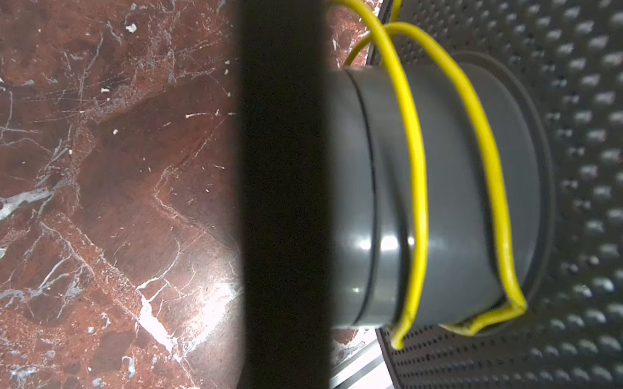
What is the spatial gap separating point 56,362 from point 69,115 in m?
0.162

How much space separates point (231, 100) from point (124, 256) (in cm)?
12.8

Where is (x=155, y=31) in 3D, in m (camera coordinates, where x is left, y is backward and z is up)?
(0.105, -0.195, 0.103)

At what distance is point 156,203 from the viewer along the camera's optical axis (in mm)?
208

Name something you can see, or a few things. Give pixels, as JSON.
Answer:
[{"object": "bright yellow cable", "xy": [416, 163]}]

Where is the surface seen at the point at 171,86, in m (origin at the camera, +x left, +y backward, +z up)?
(0.097, -0.202, 0.069)

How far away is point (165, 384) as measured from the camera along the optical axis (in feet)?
0.742

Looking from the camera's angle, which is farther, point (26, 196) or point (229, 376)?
point (229, 376)

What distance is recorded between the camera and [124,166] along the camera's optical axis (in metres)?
0.198

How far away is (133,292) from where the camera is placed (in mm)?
210

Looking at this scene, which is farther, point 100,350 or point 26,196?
point 100,350

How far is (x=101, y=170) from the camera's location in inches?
7.64

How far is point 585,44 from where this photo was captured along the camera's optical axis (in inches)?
2.69

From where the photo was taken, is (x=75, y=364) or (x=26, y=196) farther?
(x=75, y=364)

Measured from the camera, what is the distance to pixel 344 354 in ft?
0.886

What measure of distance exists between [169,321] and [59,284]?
7.8 centimetres

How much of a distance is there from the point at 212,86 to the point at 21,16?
0.396ft

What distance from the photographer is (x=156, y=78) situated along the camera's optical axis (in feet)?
0.650
